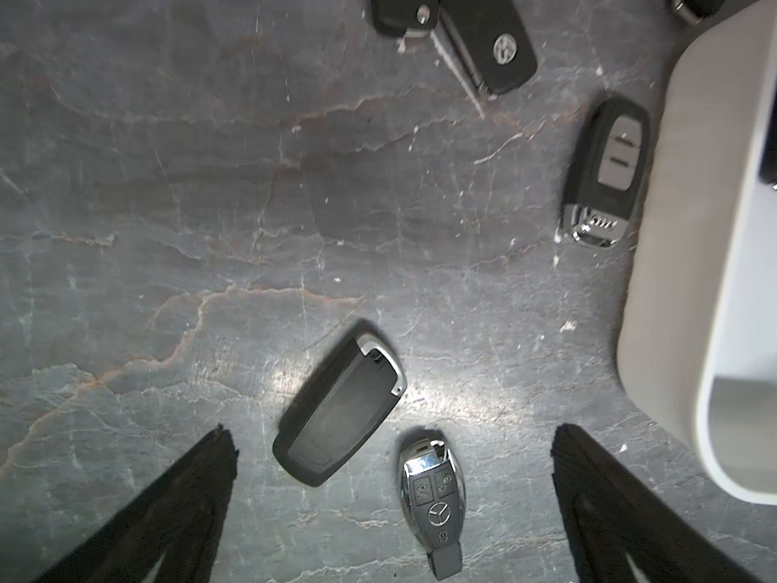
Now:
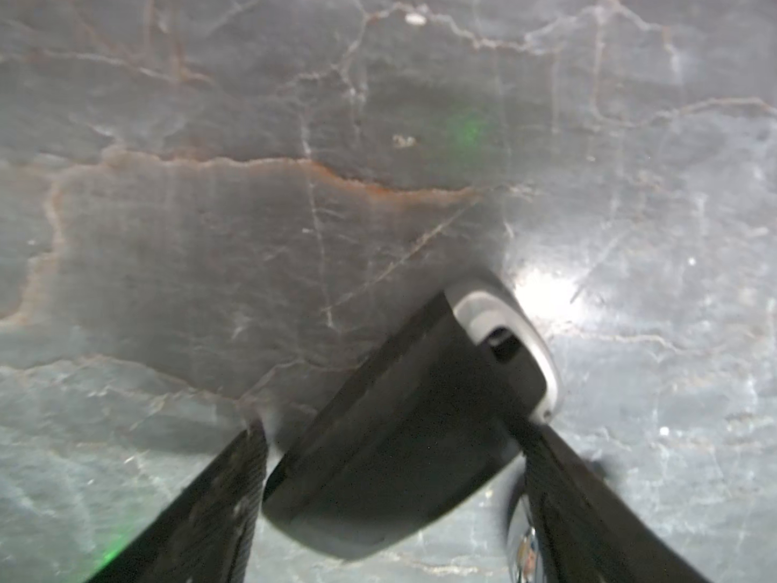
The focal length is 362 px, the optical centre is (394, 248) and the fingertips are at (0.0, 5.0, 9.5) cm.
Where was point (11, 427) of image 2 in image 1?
[142, 425]
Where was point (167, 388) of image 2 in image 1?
[228, 395]
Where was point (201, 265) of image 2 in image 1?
[256, 332]
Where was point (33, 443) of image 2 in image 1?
[149, 435]
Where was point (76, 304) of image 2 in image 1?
[197, 352]
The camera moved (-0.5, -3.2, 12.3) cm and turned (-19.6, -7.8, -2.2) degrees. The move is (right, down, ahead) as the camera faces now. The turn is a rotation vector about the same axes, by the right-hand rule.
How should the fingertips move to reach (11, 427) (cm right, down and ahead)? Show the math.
In image 1: (142, 425)
Lens distortion: small
Without the rotation = (142, 425) rotated by (19.6, 7.8, 2.2) degrees = (224, 274)
Disparity in x = 224 - 11 = 213 px
Pixels from centre = 224 - 394 = -170 px
Depth = (focal length * move right - pixels from centre * move ahead) / disparity = (362 * (-0.5) - (-170) * 12.3) / 213 = (-181 - (-2091)) / 213 = 1910 / 213 = 9.0 cm
Right of the camera: about -9.5 cm
Down from the camera: about 4.2 cm
From the fingertips = (right, down, depth) - fingertips = (-9.5, 4.2, 9.0) - (0.0, 5.0, 9.5) = (-9.5, -0.8, -0.5) cm
Would the fingertips close on that exact spot? no
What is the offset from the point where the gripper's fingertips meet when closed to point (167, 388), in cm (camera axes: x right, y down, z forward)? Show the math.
In image 1: (228, 395)
Lens distortion: small
Without the rotation = (228, 395) rotated by (19.6, 7.8, 2.2) degrees = (291, 255)
Disparity in y = 255 - 388 = -133 px
Pixels from centre = 255 - 248 = 7 px
Depth = (focal length * move down - pixels from centre * move ahead) / disparity = (362 * (-3.2) - 7 * 12.3) / (-133) = (-1158.4 - 86.1) / (-133) = -1244.5 / (-133) = 9.4 cm
Right of the camera: about -5.9 cm
Down from the camera: about 3.4 cm
From the fingertips = (right, down, depth) - fingertips = (-5.9, 3.4, 9.4) - (0.0, 5.0, 9.5) = (-5.9, -1.6, -0.1) cm
Would the fingertips close on that exact spot? no
